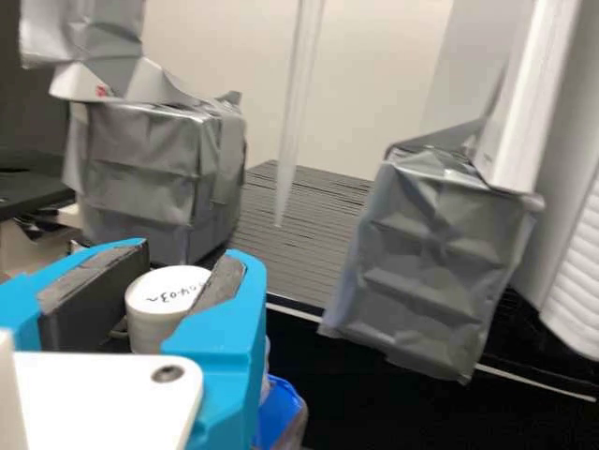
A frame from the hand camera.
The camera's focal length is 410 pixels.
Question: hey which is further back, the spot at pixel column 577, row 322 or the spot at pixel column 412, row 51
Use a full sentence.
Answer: Between the spot at pixel column 577, row 322 and the spot at pixel column 412, row 51, the one lying at greater depth is the spot at pixel column 412, row 51.

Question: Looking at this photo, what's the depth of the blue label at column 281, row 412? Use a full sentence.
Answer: From the look of it, the blue label at column 281, row 412 is 217 millimeters from the camera.

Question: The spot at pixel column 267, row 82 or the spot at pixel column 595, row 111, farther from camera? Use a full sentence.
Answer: Seen from the camera, of the spot at pixel column 267, row 82 and the spot at pixel column 595, row 111 the further one is the spot at pixel column 267, row 82.

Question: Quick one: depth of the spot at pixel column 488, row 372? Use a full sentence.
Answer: Looking through the camera, the spot at pixel column 488, row 372 is about 275 millimeters away.

